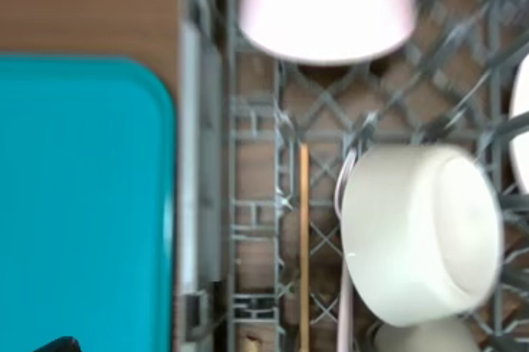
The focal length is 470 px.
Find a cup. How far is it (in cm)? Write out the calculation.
Position in the image: (420, 204)
Edges: (421, 145), (421, 322)
Size in pixels = 322 - 145 = 177 px
True size ≈ 10.2 cm
Depth = focal length * true size / size in pixels = 470 * 10.2 / 177 = 27.1 cm
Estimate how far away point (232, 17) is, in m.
0.35
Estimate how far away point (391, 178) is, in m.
0.26
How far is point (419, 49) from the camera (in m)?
0.36
